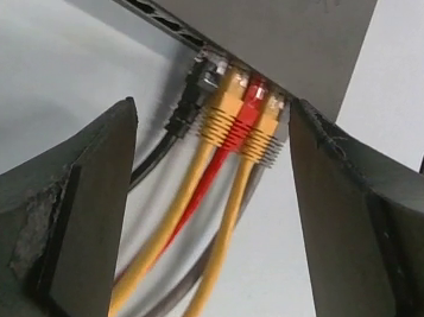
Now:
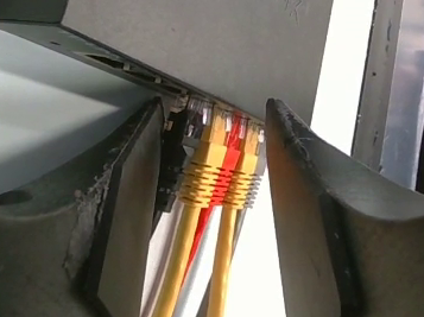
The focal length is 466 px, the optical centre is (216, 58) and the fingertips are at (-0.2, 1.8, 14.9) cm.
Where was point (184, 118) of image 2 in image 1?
[202, 65]
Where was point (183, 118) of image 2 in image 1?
[201, 65]
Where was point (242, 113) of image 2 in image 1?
[261, 77]
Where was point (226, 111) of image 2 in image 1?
[243, 69]
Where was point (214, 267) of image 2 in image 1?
[225, 209]
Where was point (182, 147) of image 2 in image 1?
[197, 88]
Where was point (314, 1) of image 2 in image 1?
out of view
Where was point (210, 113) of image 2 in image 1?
[226, 66]
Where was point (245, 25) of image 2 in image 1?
[264, 0]
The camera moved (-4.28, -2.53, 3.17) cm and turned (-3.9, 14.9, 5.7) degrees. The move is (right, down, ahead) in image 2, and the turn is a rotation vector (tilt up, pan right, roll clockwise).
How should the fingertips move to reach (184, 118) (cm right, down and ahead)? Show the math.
Same point in image 1: (202, 65)
Lens distortion: small
Corrected for the turn = (202, 65) rotated by (3.9, -14.9, -5.7) degrees = (76, 40)
Parallax in x = 76 - 184 = -108 px
Pixels from centre = 76 - 216 = -140 px
Depth = (focal length * move right - pixels from centre * move ahead) / parallax = (466 * (-4.28) - (-140) * 3.17) / (-108) = (-1994.48 - (-443.8)) / (-108) = -1550.68 / (-108) = 14.4 cm
Right of the camera = (x - centre x) * depth / focal length = (184 - 216) * 14.4 / 466 = -1.0 cm
Down from the camera = (y - centre y) * depth / focal length = (118 - 58) * 14.4 / 466 = 1.9 cm
From the fingertips = (right, down, depth) - fingertips = (-1.0, 1.9, 14.4) - (-0.2, 1.8, 14.9) = (-0.8, 0.1, -0.5) cm
Is that point where the fingertips would close? yes
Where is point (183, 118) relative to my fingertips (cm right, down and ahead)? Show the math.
Same point in image 1: (201, 65)
Lens distortion: small
Corrected for the turn = (201, 65) rotated by (3.9, -14.9, -5.7) degrees = (75, 41)
Parallax in x = 75 - 183 = -108 px
Pixels from centre = 75 - 216 = -141 px
Depth = (focal length * move right - pixels from centre * move ahead) / parallax = (466 * (-4.28) - (-141) * 3.17) / (-108) = (-1994.48 - (-446.97)) / (-108) = -1547.51 / (-108) = 14.3 cm
Right of the camera = (x - centre x) * depth / focal length = (183 - 216) * 14.3 / 466 = -1.0 cm
Down from the camera = (y - centre y) * depth / focal length = (118 - 58) * 14.3 / 466 = 1.8 cm
From the fingertips = (right, down, depth) - fingertips = (-1.0, 1.8, 14.3) - (-0.2, 1.8, 14.9) = (-0.8, 0.0, -0.6) cm
Is that point where the fingertips would close? yes
